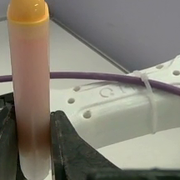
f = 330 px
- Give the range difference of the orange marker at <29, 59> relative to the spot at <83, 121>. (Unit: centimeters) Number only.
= -18.6
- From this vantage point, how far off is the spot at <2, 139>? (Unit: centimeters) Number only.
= 10.3
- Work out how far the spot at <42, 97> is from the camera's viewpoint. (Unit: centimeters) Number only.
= 12.1
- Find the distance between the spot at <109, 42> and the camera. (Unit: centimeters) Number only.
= 101.7
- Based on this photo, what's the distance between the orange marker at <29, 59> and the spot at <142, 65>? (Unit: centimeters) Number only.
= 88.6
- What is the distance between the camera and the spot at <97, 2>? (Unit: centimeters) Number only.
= 99.6
